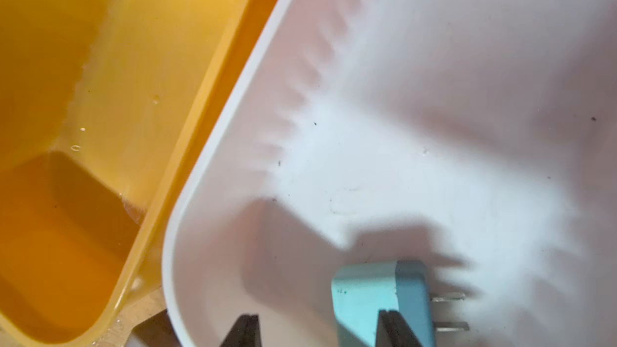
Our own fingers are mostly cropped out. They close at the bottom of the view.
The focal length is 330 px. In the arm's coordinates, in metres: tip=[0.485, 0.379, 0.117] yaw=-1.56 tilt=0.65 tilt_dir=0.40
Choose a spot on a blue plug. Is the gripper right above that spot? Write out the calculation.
Blue plug: pixel (364, 297)
Going straight down, the gripper lands at: (359, 274)
Error right in the image ≈ 0.003 m
Error up in the image ≈ -0.009 m
Image right, in the arm's axes = (cos(yaw), sin(yaw)) = (cos(-1.56), sin(-1.56)) = (0.011, -1.000)
Image up, in the arm's axes = (-sin(yaw), cos(yaw)) = (1.000, 0.011)
Move = error right * image right + error up * image up = 0.003 * (0.011, -1.000) + (-0.009) * (1.000, 0.011) = (-0.009, -0.003) m
New position = tip + move = (0.485, 0.379) + (-0.009, -0.003) = (0.476, 0.376) m
Distance to move = sqrt((-0.009)^2 + (-0.003)^2) = 0.009 m
Lined up (within 0.02 m)? 0.009 < 0.02, so yes
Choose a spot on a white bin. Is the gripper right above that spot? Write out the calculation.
White bin: pixel (521, 33)
Going straight down, the gripper lands at: (359, 274)
Error right in the image ≈ 0.081 m
Error up in the image ≈ 0.111 m
Image right, in the arm's axes = (cos(yaw), sin(yaw)) = (cos(-1.56), sin(-1.56)) = (0.011, -1.000)
Image up, in the arm's axes = (-sin(yaw), cos(yaw)) = (1.000, 0.011)
Move = error right * image right + error up * image up = 0.081 * (0.011, -1.000) + 0.111 * (1.000, 0.011) = (0.112, -0.080) m
New position = tip + move = (0.485, 0.379) + (0.112, -0.080) = (0.597, 0.299) m
Distance to move = sqrt(0.112^2 + (-0.080)^2) = 0.138 m
Lined up (within 0.02 m)? 0.138 >= 0.02, so no
